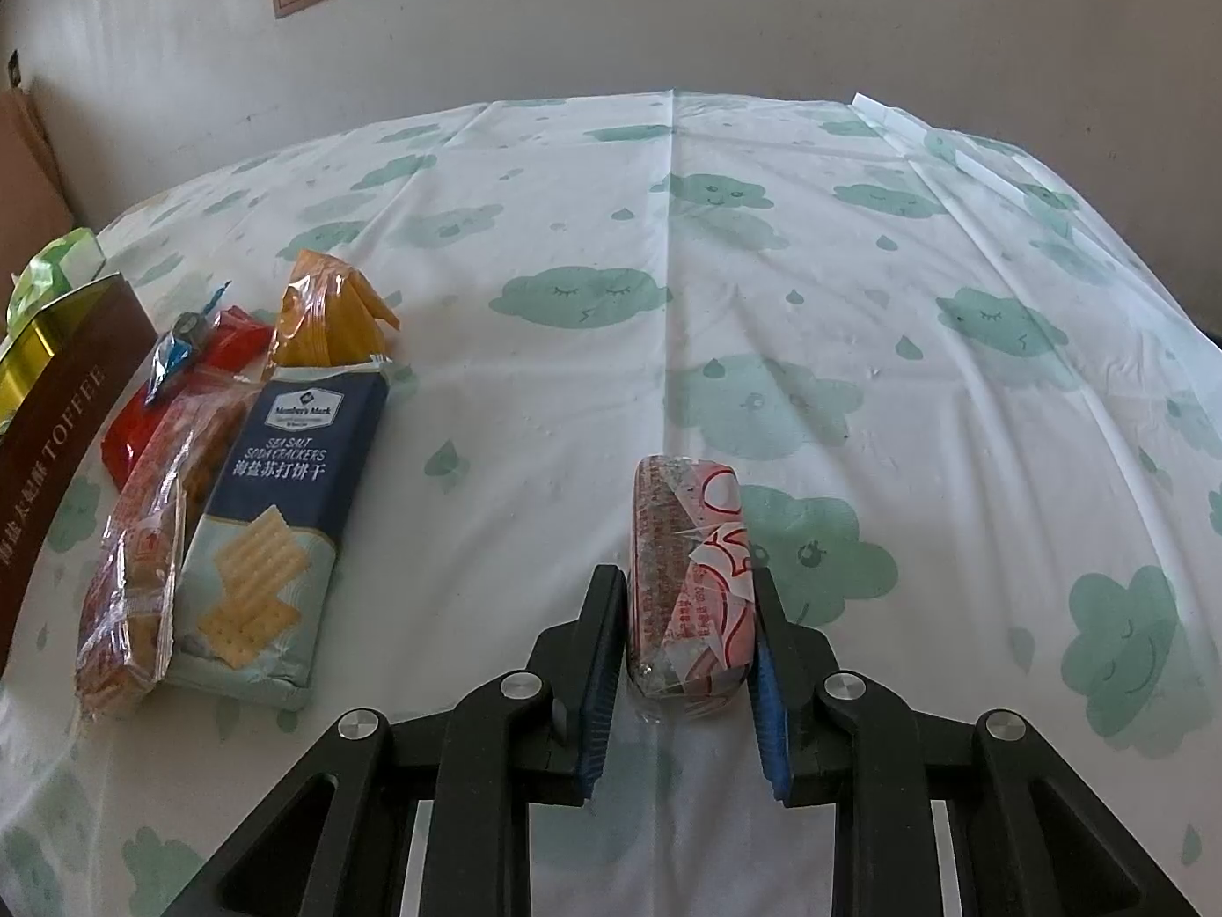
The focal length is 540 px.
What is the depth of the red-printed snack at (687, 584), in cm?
10.3
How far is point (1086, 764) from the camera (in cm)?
9.4
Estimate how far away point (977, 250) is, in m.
0.253
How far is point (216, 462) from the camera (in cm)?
13.5
